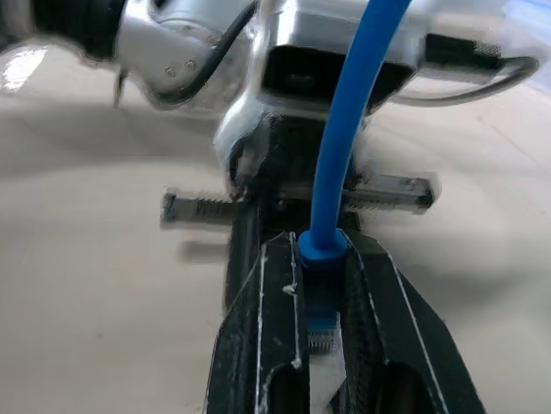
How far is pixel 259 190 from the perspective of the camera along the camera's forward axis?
5.61 inches

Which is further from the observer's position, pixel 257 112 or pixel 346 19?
pixel 257 112

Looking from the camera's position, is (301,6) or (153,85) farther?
(153,85)

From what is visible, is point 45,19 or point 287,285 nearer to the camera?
point 287,285

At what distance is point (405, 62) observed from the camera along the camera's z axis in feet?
0.369

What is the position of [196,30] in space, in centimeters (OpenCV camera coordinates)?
(-3.8, -8.5, 18.6)

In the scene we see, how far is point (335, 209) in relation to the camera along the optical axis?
7.8 cm

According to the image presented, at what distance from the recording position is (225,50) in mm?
186

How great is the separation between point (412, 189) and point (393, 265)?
0.324 feet

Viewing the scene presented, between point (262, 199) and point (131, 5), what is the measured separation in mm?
120

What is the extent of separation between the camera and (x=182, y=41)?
0.188 m

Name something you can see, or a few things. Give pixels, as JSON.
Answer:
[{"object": "blue cable", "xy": [348, 134]}]

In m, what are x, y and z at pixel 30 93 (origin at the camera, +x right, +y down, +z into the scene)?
(-0.173, -0.080, 0.272)

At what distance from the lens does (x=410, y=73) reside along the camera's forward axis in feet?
0.380

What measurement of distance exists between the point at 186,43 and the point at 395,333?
17.3cm

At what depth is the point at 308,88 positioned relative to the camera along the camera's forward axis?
12.7 centimetres

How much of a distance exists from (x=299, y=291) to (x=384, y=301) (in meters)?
0.015

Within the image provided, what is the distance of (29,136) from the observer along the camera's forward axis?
236 mm
